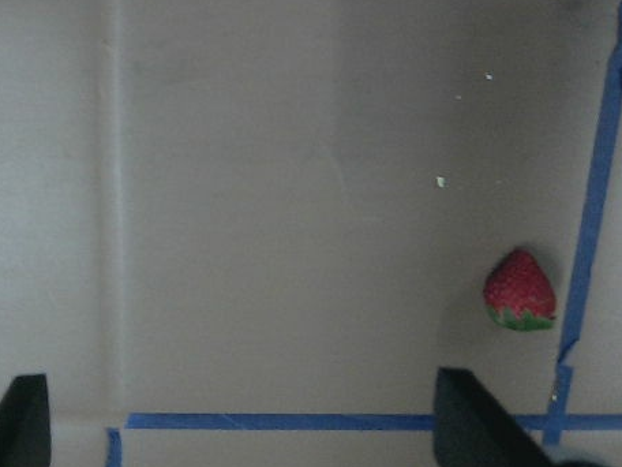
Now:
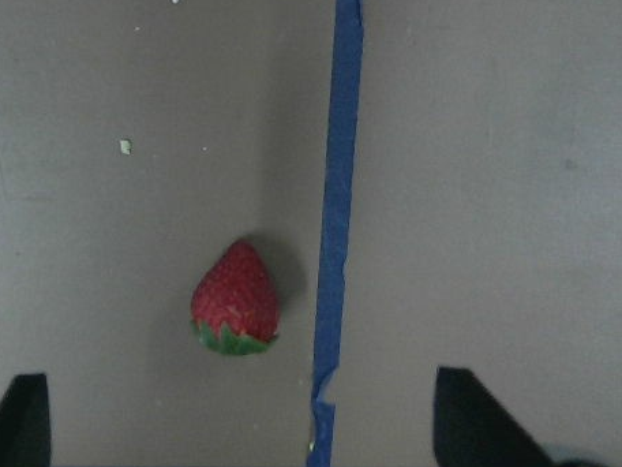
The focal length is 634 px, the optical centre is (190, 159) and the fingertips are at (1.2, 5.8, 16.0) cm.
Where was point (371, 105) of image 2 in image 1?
out of view
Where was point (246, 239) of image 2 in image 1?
[522, 246]
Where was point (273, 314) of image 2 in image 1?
[554, 302]
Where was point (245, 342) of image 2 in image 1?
[542, 322]
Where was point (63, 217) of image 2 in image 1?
[389, 232]
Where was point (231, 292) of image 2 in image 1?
[529, 287]
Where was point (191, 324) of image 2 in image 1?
[487, 307]
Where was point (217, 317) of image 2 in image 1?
[518, 304]
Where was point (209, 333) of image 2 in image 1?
[510, 315]
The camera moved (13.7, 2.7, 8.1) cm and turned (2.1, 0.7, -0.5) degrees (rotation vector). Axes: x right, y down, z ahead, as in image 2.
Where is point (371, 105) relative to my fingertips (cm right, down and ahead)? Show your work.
In image 1: out of view, so can't triangulate
Depth: about 21.5 cm
Right of the camera = (x - centre x) * depth / focal length = (371 - 190) * 21.5 / 634 = 6.1 cm
Down from the camera = (y - centre y) * depth / focal length = (105 - 159) * 21.5 / 634 = -1.8 cm
Offset = (right, down, depth) - fingertips = (6.1, -1.8, 21.5) - (1.2, 5.8, 16.0) = (4.9, -7.6, 5.5) cm
Would closing now pinch that exact spot? no
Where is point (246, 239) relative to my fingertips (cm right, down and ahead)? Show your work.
In image 1: (522, 246)
Lens distortion: small
Without the rotation = (522, 246) rotated by (-2.1, -0.7, 0.5) degrees = (513, 272)
Shift in x = 513 - 246 = 267 px
Pixels from centre = 513 - 190 = 323 px
Depth = (focal length * move right - pixels from centre * move ahead) / shift = (634 * 13.7 - 323 * 8.1) / 267 = (8685.8 - 2616.3) / 267 = 6069.5 / 267 = 22.7 cm
Right of the camera = (x - centre x) * depth / focal length = (246 - 190) * 22.7 / 634 = 2.0 cm
Down from the camera = (y - centre y) * depth / focal length = (239 - 159) * 22.7 / 634 = 2.9 cm
Offset = (right, down, depth) - fingertips = (2.0, 2.9, 22.7) - (1.2, 5.8, 16.0) = (0.8, -2.9, 6.7) cm
Would closing now pinch that exact spot? no
